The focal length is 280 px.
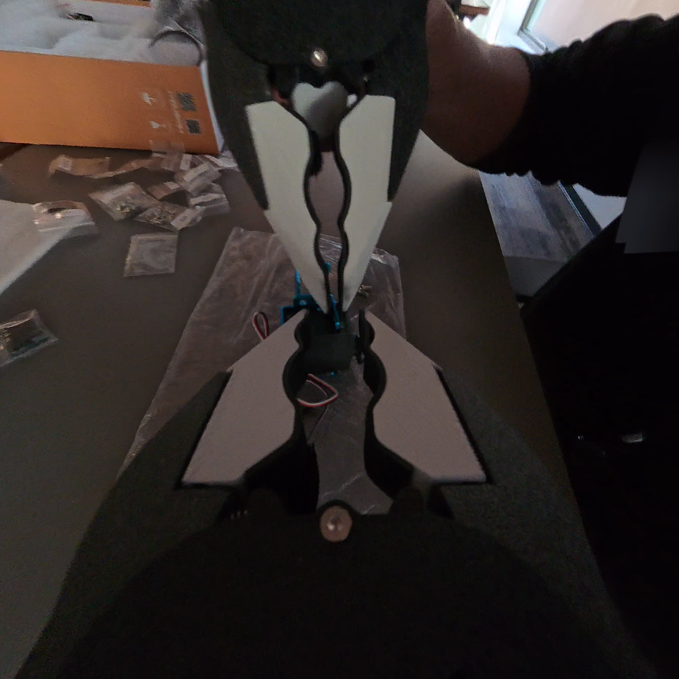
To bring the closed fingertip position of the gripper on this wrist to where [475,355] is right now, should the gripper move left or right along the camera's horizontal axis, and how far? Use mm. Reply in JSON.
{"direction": "right", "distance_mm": 113}

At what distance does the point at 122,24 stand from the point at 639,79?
709 mm

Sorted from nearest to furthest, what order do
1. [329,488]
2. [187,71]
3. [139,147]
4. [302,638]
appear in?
1. [302,638]
2. [329,488]
3. [187,71]
4. [139,147]

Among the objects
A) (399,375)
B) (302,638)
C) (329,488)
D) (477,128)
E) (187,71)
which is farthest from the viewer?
(187,71)

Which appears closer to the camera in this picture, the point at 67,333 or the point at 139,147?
the point at 67,333

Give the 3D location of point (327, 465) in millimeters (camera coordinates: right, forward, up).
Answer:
(-8, 177, -79)

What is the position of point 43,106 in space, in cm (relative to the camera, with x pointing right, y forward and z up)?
(-33.4, 32.2, 26.3)

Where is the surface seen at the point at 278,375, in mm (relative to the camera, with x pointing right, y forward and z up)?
(-19, 91, -12)

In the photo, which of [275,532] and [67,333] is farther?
[67,333]

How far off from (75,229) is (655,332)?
48.7 cm

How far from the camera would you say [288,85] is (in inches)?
4.62

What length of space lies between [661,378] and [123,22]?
835mm

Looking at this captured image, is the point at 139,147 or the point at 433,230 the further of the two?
the point at 139,147

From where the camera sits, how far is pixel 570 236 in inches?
67.98

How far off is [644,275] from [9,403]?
1.477ft

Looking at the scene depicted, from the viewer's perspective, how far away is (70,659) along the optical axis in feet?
0.124

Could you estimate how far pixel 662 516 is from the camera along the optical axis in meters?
0.185

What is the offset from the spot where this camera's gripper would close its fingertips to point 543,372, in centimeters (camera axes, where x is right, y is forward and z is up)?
(20.5, 13.4, -4.8)

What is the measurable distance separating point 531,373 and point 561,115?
251 millimetres

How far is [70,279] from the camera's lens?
241mm

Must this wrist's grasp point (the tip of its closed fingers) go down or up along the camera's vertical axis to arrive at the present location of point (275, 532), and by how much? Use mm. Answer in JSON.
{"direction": "down", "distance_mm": 48}

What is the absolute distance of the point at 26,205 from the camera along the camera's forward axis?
28.2 cm

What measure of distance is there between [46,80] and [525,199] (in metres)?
2.379

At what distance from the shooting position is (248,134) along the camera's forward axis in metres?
0.123

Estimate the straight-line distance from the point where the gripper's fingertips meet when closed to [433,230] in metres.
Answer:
0.236

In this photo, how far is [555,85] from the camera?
0.874 ft

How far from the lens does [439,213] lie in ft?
1.152
